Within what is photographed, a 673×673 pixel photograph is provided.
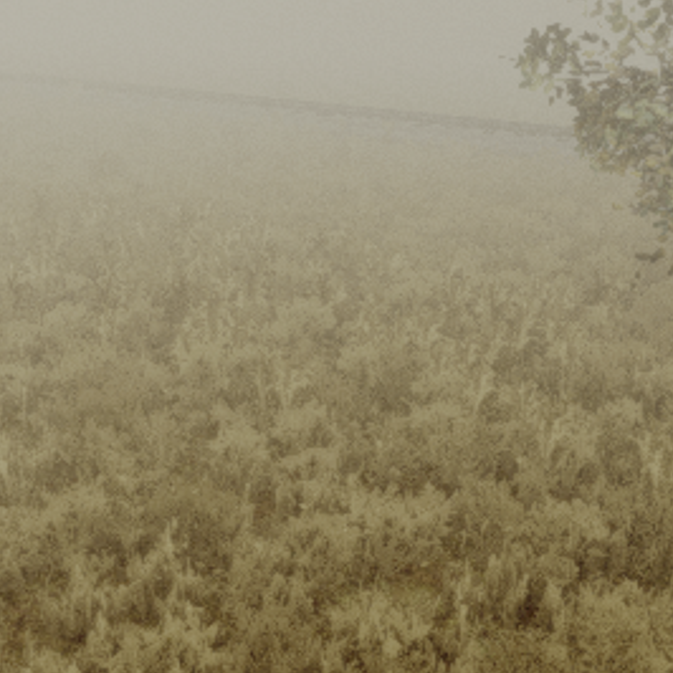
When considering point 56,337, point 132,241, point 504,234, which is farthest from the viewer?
point 504,234

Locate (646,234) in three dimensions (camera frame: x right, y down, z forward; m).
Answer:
(5.42, -1.87, 14.24)

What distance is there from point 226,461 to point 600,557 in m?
2.82

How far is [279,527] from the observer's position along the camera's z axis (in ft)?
20.1

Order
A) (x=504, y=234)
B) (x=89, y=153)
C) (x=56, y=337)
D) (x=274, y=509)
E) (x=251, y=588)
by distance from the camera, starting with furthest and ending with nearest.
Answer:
(x=89, y=153), (x=504, y=234), (x=56, y=337), (x=274, y=509), (x=251, y=588)

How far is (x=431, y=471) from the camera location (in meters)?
7.10

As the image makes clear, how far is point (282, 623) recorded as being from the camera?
467cm

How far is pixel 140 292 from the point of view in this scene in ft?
29.5

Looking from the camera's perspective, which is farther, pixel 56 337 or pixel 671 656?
pixel 56 337

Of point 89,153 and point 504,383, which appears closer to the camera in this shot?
point 504,383

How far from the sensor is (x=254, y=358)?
795cm

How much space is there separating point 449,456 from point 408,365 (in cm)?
185

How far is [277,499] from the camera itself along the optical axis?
6225mm

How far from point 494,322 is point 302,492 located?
10.4 ft

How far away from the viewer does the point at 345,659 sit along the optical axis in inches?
194

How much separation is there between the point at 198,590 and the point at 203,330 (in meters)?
3.08

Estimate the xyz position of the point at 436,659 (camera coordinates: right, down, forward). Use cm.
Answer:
(58, 187, 509)

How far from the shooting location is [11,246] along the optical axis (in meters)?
11.3

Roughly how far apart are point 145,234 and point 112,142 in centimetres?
916

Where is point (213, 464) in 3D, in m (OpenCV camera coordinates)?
(-0.98, 0.97, 6.55)

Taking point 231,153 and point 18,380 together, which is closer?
point 18,380

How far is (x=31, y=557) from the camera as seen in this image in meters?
5.44
